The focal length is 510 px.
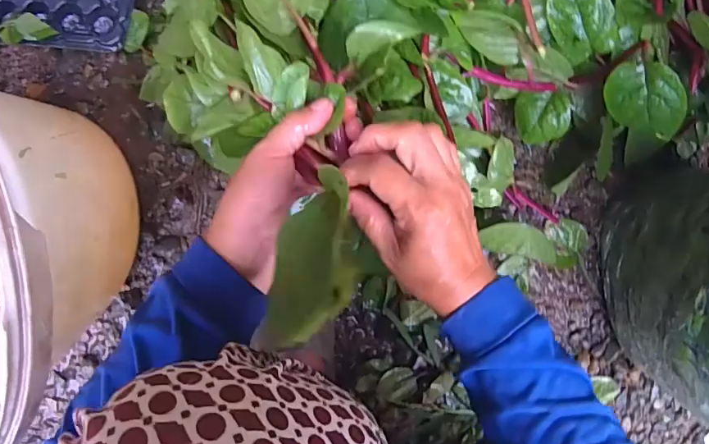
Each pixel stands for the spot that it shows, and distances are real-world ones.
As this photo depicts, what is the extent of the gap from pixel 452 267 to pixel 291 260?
0.100 metres

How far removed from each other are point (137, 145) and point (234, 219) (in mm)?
241

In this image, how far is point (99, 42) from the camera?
1.378ft

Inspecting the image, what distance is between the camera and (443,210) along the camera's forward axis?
0.990 ft

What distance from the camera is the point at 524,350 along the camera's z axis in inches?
11.81

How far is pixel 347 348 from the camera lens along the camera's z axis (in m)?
0.553

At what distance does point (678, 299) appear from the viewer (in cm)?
39.1

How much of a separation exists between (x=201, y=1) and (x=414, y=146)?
0.226 meters

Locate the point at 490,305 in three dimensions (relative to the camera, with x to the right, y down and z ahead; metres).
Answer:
(0.088, 0.053, 0.314)

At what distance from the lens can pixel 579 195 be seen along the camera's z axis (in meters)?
0.572

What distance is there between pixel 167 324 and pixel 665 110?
1.449 ft

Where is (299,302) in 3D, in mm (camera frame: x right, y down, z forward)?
(-31, 46, 286)

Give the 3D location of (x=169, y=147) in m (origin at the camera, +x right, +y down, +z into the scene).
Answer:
(-0.191, -0.082, 0.498)

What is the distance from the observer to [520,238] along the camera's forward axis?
455 millimetres

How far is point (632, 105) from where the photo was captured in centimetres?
40.2

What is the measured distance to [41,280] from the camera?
22.7cm
